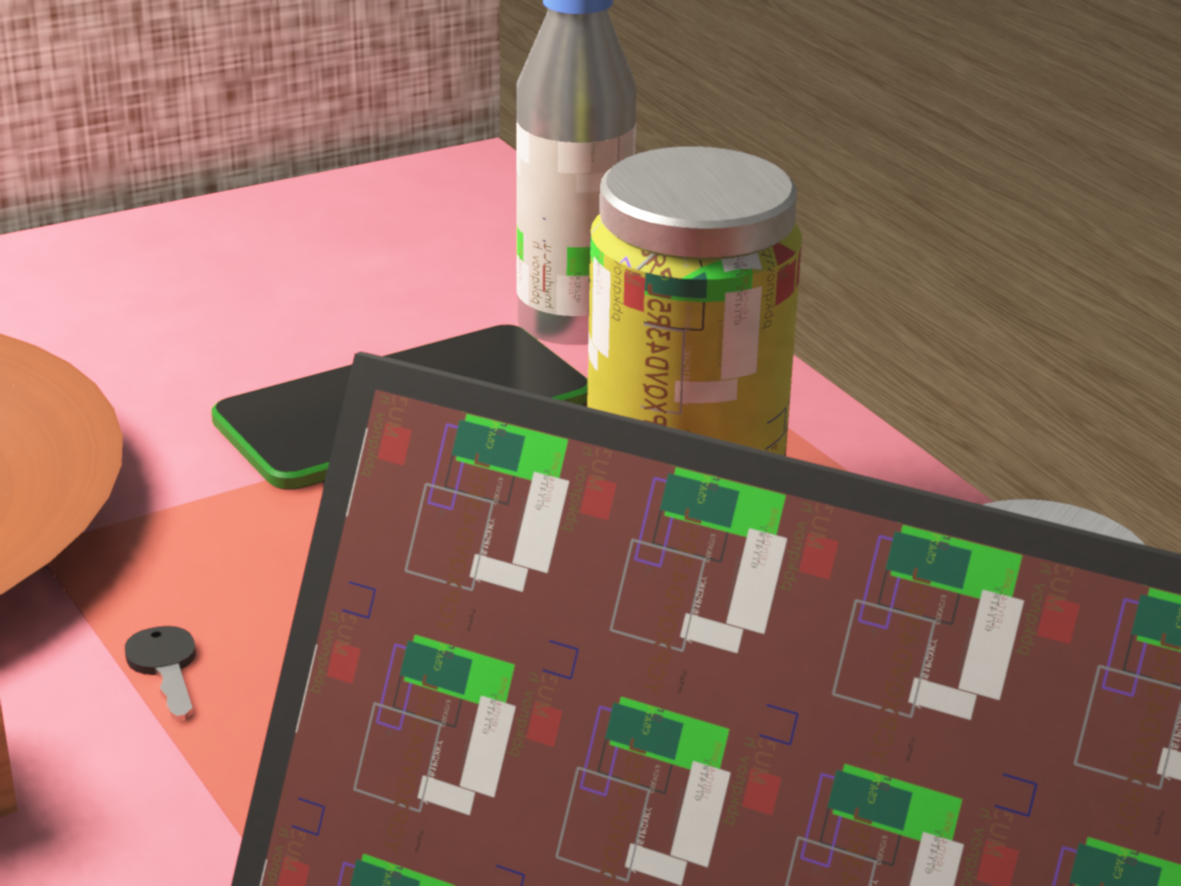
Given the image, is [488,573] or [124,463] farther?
[124,463]

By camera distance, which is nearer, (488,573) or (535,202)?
(488,573)

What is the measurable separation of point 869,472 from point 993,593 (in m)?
0.37

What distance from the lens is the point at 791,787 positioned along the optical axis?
525 mm

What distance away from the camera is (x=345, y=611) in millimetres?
571

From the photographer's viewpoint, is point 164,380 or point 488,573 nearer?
point 488,573

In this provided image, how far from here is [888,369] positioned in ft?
7.63

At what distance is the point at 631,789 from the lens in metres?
0.54

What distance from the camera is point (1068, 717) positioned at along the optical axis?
0.50m

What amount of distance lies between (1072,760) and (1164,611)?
0.04 metres

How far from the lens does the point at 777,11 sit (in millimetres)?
3353

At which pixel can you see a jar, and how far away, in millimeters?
[696,294], 742 millimeters

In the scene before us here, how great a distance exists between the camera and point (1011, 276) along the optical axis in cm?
253.5

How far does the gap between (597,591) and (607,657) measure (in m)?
0.02

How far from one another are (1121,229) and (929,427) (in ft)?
1.95

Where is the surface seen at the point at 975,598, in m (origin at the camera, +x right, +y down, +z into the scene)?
(0.093, 0.037, 0.510)

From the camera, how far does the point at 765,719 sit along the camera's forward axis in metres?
0.53

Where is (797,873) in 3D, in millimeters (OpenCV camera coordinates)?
(51, 106, 523)
